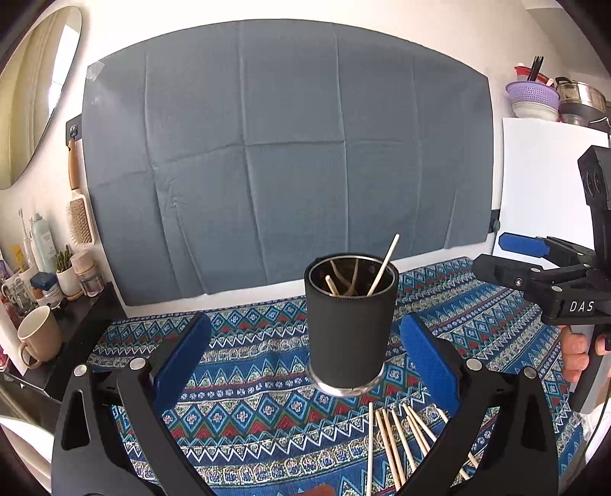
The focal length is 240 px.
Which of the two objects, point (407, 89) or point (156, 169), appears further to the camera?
point (407, 89)

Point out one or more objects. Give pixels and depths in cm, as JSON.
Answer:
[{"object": "patterned cloth", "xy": [248, 404], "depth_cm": 25.8}, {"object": "black holder cup", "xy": [349, 324], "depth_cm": 22.4}]

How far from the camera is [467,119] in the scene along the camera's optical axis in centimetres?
50.2

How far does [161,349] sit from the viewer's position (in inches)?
2.83

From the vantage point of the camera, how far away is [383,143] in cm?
47.4

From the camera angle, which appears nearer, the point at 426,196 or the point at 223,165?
the point at 223,165

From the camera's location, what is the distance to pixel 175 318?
1.375 ft

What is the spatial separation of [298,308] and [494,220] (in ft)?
2.586

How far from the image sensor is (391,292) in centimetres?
22.6

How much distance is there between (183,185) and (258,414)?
41.6 centimetres

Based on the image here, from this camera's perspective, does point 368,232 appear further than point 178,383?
Yes

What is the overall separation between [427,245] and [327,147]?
15.82 inches

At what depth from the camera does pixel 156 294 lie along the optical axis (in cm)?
47.5

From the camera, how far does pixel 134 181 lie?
1.233 ft

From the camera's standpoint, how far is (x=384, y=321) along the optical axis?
0.773ft

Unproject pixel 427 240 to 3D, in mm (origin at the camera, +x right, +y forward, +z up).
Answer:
(349, 610, 22)

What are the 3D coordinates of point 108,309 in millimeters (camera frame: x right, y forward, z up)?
(-466, 401, -144)

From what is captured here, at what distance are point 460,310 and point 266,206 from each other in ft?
1.493
